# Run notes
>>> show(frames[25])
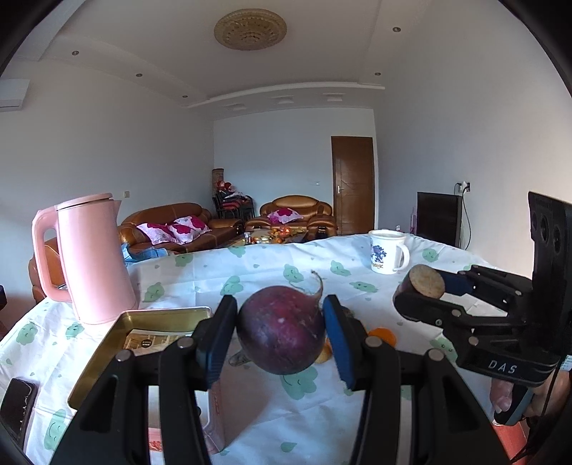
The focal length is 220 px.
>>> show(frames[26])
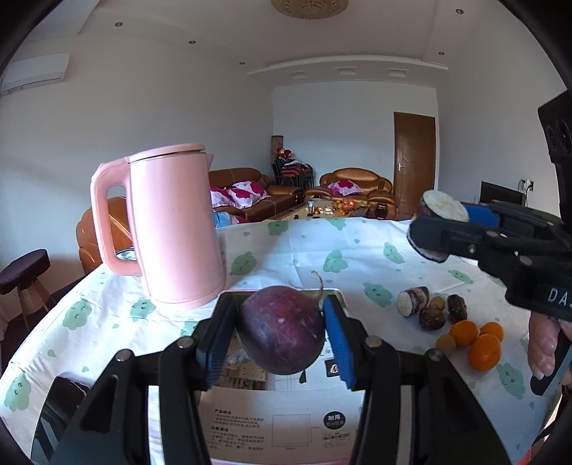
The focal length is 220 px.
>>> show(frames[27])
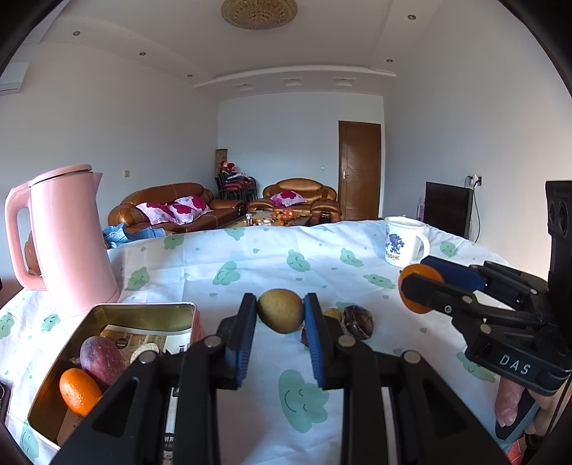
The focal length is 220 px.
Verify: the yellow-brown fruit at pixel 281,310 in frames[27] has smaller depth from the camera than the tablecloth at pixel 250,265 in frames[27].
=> Yep
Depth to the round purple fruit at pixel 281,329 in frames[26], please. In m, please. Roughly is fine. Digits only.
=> 0.1
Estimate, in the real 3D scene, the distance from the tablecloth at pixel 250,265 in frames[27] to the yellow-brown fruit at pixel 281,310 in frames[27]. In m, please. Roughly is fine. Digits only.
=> 0.3
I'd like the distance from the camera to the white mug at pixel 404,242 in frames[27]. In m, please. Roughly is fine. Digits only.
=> 0.4
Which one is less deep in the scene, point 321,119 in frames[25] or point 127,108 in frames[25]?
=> point 127,108 in frames[25]
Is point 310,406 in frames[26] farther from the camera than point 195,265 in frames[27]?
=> Nope
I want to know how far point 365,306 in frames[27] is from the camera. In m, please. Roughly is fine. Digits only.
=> 0.3
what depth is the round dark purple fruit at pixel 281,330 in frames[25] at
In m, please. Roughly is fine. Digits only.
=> 0.1
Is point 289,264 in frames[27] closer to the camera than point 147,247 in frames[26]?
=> Nope
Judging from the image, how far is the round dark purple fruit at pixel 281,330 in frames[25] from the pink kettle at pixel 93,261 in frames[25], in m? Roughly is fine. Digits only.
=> 0.3
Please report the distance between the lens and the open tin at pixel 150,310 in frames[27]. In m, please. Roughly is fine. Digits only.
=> 0.2
